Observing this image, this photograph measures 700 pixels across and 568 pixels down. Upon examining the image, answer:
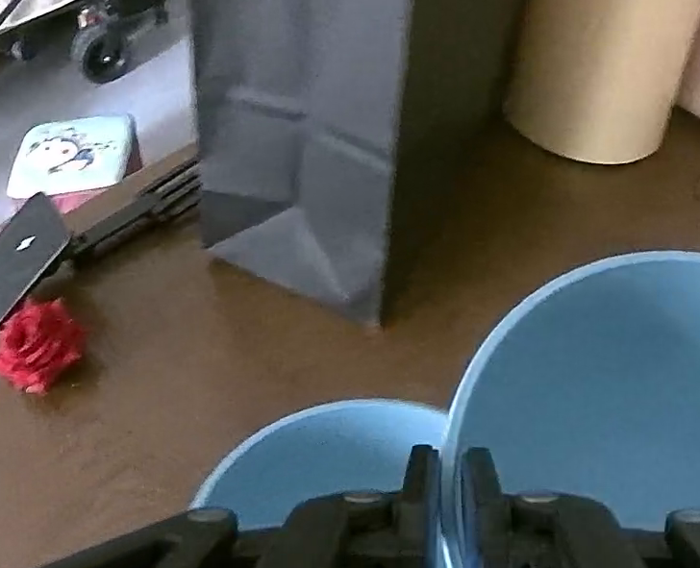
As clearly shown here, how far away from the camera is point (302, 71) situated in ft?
1.15

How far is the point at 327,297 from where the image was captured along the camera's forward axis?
1.456 feet

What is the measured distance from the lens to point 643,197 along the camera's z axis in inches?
20.71

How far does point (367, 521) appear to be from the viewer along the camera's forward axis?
0.346ft

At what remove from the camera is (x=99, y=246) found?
478 mm

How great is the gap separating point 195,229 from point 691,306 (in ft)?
1.23

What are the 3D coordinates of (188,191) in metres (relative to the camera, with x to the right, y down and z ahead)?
(-0.116, -0.065, 0.503)

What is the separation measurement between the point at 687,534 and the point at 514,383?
10.2 centimetres

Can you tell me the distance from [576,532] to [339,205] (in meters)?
0.31

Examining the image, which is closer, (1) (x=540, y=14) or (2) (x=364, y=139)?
(2) (x=364, y=139)

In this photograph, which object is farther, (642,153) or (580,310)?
(642,153)

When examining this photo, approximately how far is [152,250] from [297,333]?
12.9 centimetres

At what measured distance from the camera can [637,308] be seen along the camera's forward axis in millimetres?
196

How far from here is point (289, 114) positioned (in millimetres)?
374

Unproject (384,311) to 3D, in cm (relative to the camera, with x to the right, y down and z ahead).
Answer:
(2.1, 1.7, 43.8)

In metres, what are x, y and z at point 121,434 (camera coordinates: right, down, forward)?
(-0.133, 0.085, 0.393)

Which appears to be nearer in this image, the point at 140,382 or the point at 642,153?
the point at 140,382

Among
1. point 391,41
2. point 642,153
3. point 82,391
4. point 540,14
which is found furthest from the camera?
point 642,153

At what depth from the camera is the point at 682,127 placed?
0.59 metres

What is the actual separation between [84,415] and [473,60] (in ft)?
1.03

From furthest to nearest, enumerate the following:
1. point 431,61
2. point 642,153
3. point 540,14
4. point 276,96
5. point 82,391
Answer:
point 642,153 → point 540,14 → point 82,391 → point 276,96 → point 431,61

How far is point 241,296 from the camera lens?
46.1cm

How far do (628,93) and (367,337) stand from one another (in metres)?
0.27
